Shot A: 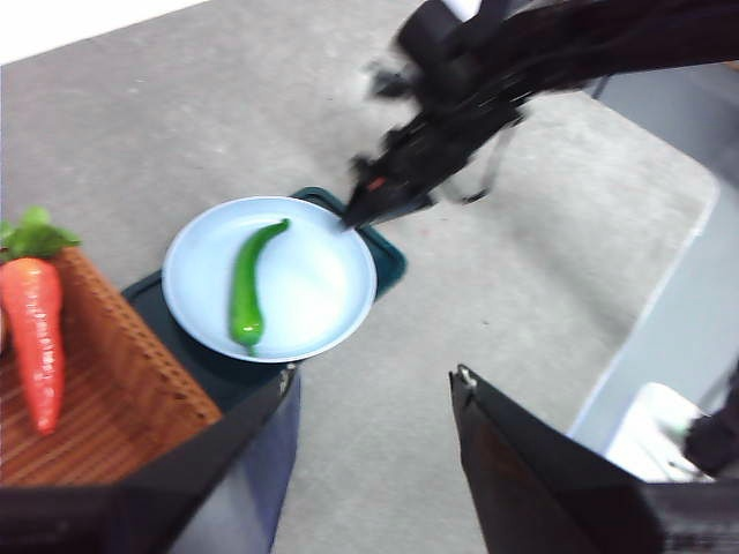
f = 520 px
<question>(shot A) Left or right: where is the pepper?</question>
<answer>Left.</answer>
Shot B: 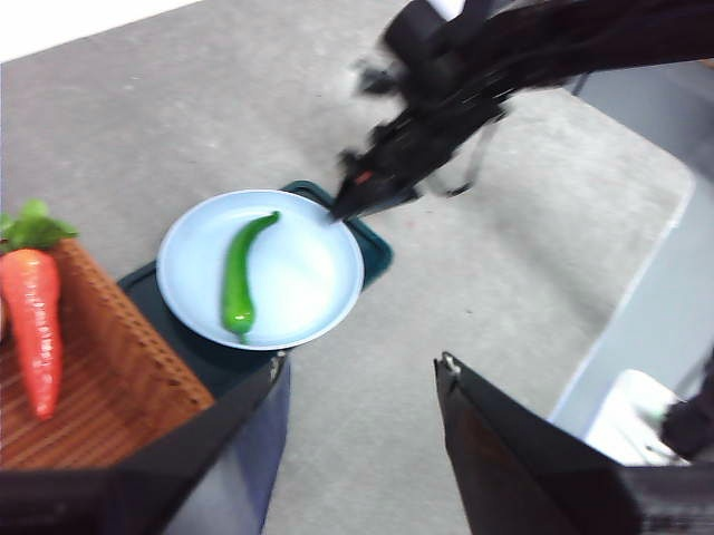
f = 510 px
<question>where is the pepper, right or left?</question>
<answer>Left.</answer>
